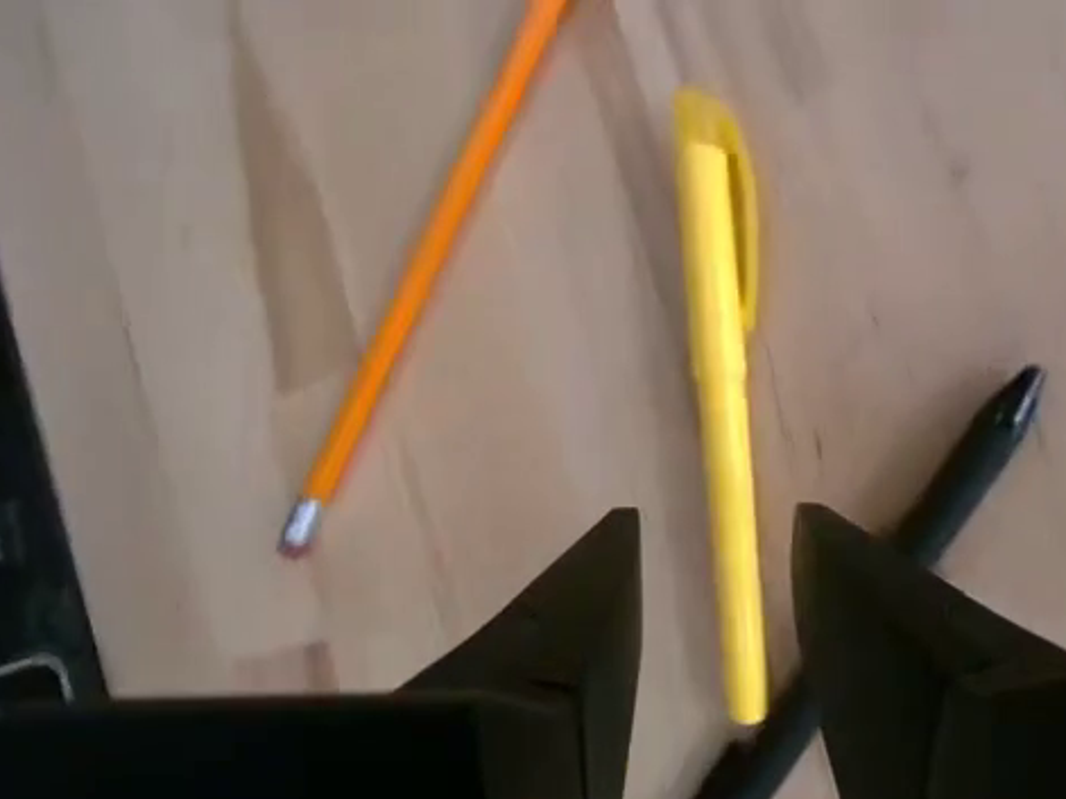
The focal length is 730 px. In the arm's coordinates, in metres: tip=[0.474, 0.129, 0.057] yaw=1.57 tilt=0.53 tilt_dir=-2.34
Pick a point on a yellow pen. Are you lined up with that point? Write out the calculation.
Yellow pen: at (720, 496)
Where the gripper would land: (789, 494)
Error right in the picture ≈ -0.013 m
Error up in the picture ≈ 0.000 m
Picture right, in the arm's axes = (cos(yaw), sin(yaw)) = (cos(1.57), sin(1.57)) = (0.001, 1.000)
Picture up, in the arm's axes = (-sin(yaw), cos(yaw)) = (-1.000, 0.001)
Move = error right × picture right + error up × picture up = -0.013 × (0.001, 1.000) + 0.000 × (-1.000, 0.001) = (0.000, -0.013) m
Goal = tip + move = (0.474, 0.129) + (0.000, -0.013) = (0.474, 0.116) m
Length of the move = √(0.000² + (-0.013)²) = 0.013 m
Lined up (within 0.02 m)? 0.013 < 0.02, so yes
